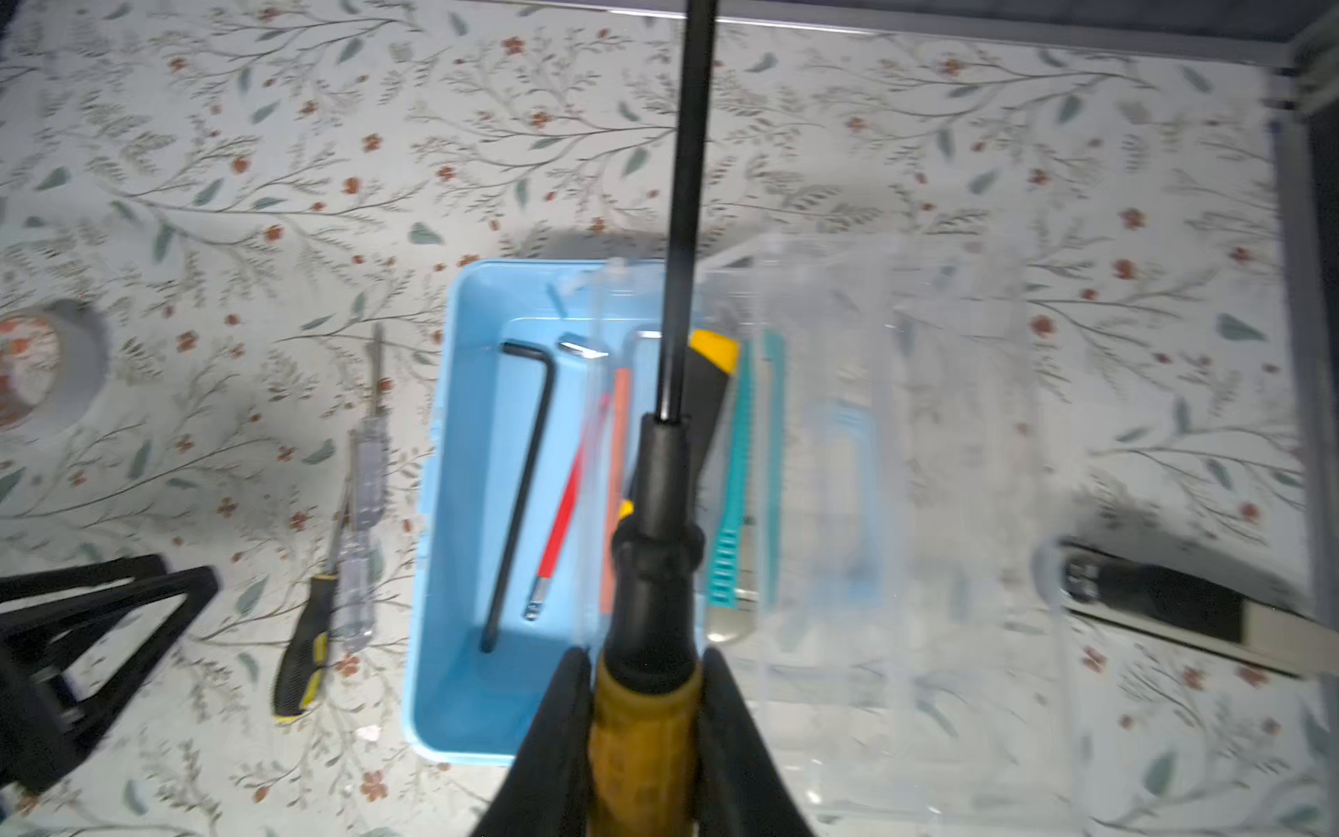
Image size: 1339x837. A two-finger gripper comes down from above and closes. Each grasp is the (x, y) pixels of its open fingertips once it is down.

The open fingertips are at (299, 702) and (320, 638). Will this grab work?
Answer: No

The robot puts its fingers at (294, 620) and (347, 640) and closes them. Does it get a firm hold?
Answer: Yes

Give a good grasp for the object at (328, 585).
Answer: [[285, 627], [344, 688]]

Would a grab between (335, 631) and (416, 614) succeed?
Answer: No

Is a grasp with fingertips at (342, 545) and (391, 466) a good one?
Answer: No

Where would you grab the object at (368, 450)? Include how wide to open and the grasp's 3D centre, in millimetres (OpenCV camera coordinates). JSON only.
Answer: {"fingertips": [[336, 506], [398, 504]], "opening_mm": 47, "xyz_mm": [-203, 66, 343]}

